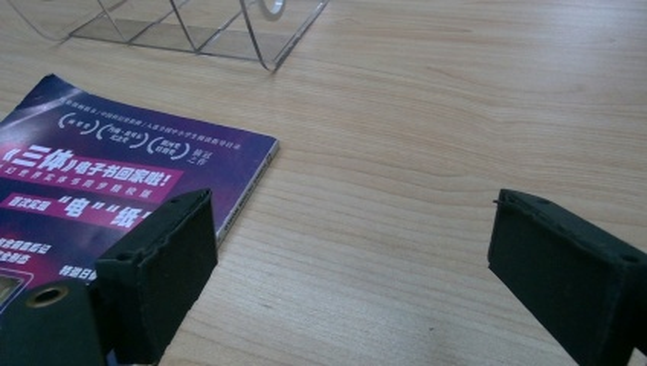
The z-distance from the camera to pixel [299, 313] is 14.5 cm.
The z-distance from the camera to pixel [382, 273] is 15.2 cm.
The z-distance from the camera to pixel [624, 22] is 25.2 cm.
The z-distance from the camera to pixel [283, 199] is 18.3 cm.
The z-distance from the camera to pixel [576, 166] is 17.7 cm.
